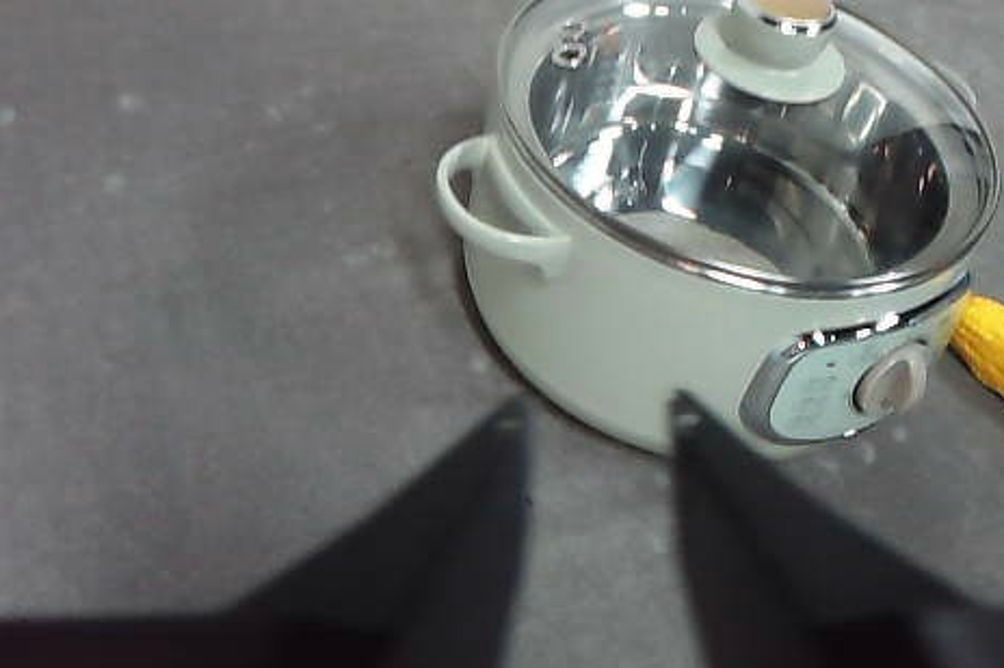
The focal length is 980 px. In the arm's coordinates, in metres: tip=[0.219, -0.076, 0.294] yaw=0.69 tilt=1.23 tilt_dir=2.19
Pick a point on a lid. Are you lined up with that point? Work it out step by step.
Lid: pixel (674, 128)
Where the gripper would land, going straight down: below the image
Gap right in the image ≈ 0.079 m
Gap up in the image ≈ 0.374 m
Image right, in the arm's axes = (cos(yaw), sin(yaw)) = (cos(0.69), sin(0.69)) = (0.771, 0.637)
Image up, in the arm's axes = (-sin(yaw), cos(yaw)) = (-0.637, 0.771)
Move = gap right × image right + gap up × image up = 0.079 × (0.771, 0.637) + 0.374 × (-0.637, 0.771) = (-0.177, 0.339) m
Goal = tip + move = (0.219, -0.076) + (-0.177, 0.339) = (0.042, 0.263) m
Distance to move = √((-0.177)² + 0.339²) = 0.382 m
Lined up (within 0.02 m)? 0.382 ≥ 0.02, so no
